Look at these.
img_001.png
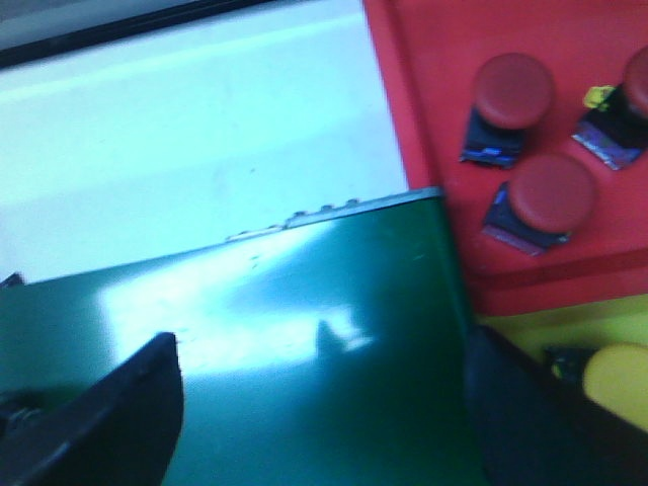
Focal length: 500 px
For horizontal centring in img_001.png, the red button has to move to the left.
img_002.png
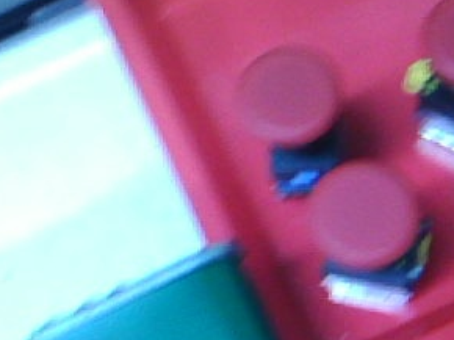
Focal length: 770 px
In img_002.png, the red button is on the right.
